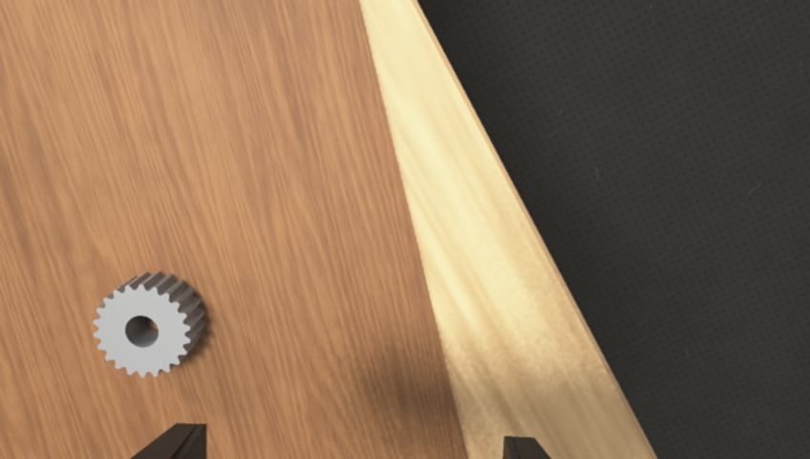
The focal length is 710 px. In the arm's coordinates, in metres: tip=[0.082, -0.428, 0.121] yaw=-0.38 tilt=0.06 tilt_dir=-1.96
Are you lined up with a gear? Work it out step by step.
Gear: pixel (138, 335)
Spot straight below the gripper: (382, 281)
Offset right in the picture ≈ -0.096 m
Offset up in the picture ≈ -0.022 m
Picture right, in the arm's axes = (cos(yaw), sin(yaw)) = (cos(-0.38), sin(-0.38)) = (0.929, -0.371)
Picture up, in the arm's axes = (-sin(yaw), cos(yaw)) = (0.371, 0.929)
Move = offset right × picture right + offset up × picture up = -0.096 × (0.929, -0.371) + (-0.022) × (0.371, 0.929) = (-0.097, 0.015) m
New position = tip + move = (0.082, -0.428) + (-0.097, 0.015) = (-0.015, -0.413) m
Length of the move = √((-0.097)² + 0.015²) = 0.098 m
Lined up (within 0.02 m)? 0.098 ≥ 0.02, so no
